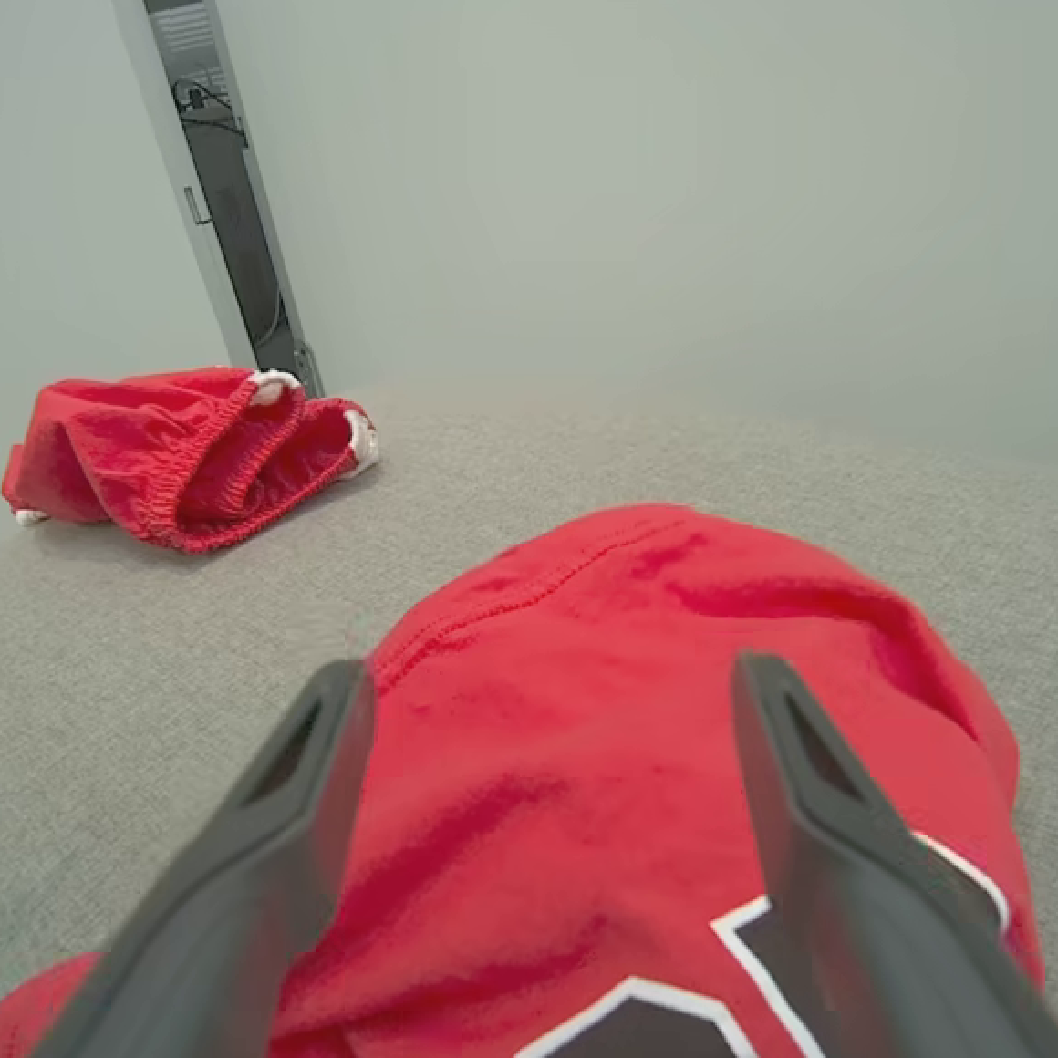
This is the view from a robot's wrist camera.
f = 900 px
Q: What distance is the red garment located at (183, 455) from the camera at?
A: Around 39.9 cm.
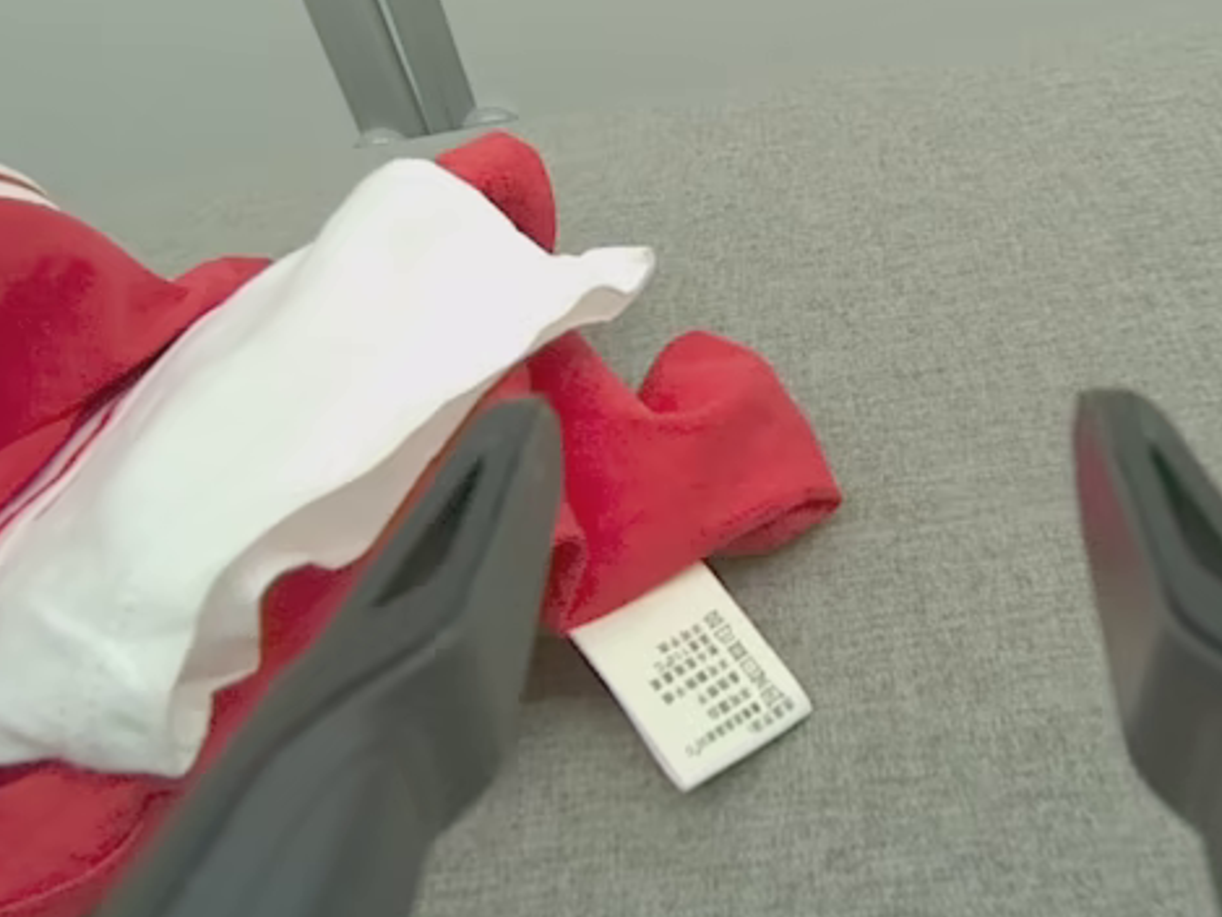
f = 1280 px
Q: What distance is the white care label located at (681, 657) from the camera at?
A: Around 19.9 cm.
